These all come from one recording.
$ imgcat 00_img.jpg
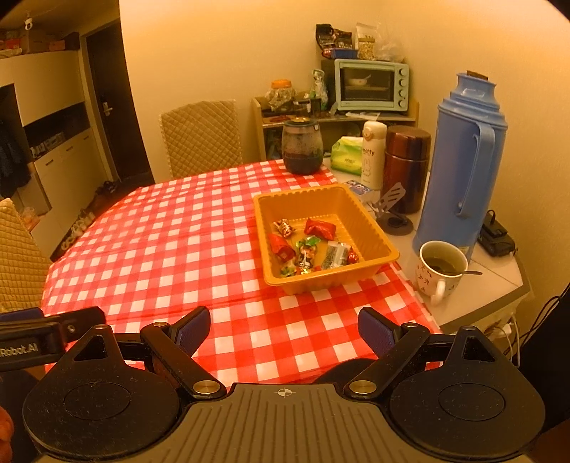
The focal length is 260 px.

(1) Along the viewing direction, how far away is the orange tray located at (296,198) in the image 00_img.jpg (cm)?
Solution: 59.2cm
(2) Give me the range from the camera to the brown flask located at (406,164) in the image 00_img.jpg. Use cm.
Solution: 53.9cm
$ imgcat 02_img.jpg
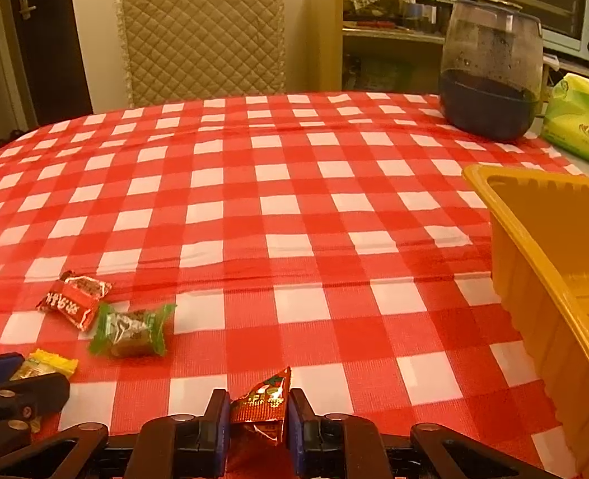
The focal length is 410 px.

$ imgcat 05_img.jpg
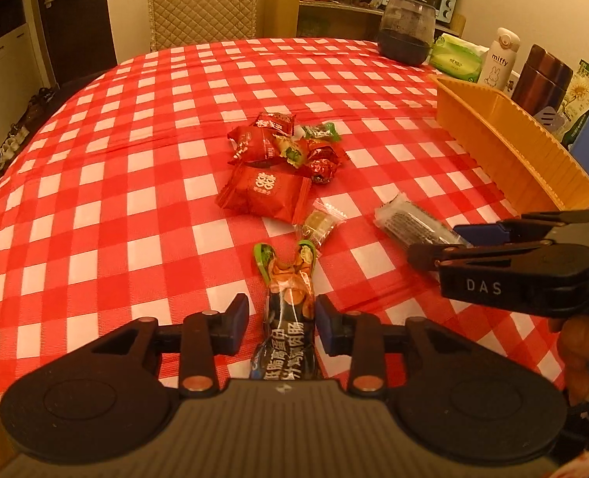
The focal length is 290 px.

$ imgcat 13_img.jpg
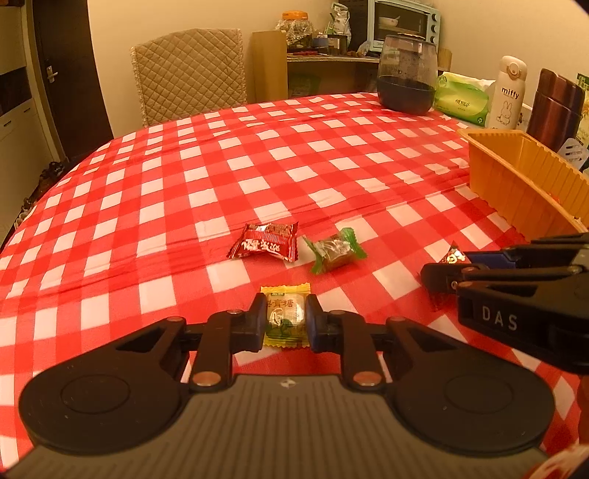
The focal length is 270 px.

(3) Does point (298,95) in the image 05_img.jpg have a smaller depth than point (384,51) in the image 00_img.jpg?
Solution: yep
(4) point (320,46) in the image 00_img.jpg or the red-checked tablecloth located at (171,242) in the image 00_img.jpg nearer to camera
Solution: the red-checked tablecloth located at (171,242) in the image 00_img.jpg
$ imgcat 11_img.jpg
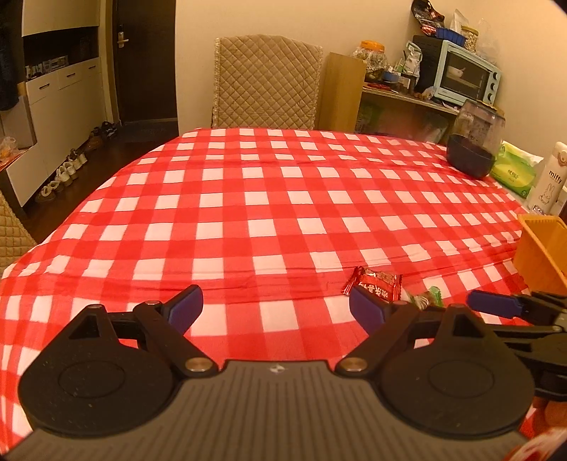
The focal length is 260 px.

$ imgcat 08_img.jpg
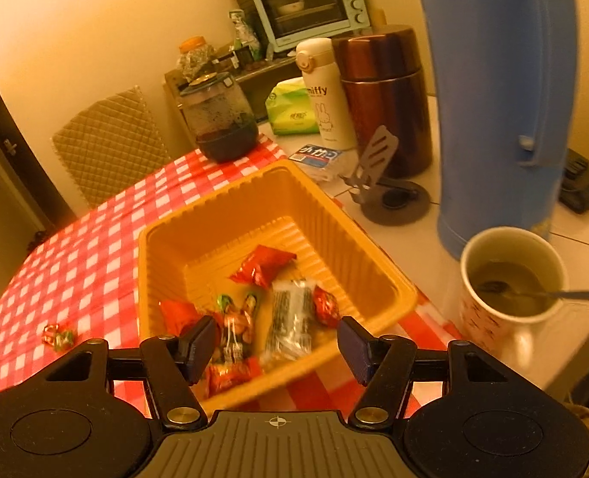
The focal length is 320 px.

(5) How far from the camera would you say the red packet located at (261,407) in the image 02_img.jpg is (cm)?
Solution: 12.6cm
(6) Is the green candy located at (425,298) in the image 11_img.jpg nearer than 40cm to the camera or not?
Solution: yep
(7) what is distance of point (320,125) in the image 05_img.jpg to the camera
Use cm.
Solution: 29.7cm
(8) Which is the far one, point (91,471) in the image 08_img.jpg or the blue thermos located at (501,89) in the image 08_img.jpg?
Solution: the blue thermos located at (501,89) in the image 08_img.jpg
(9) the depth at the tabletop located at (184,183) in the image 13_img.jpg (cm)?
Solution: 29.1cm
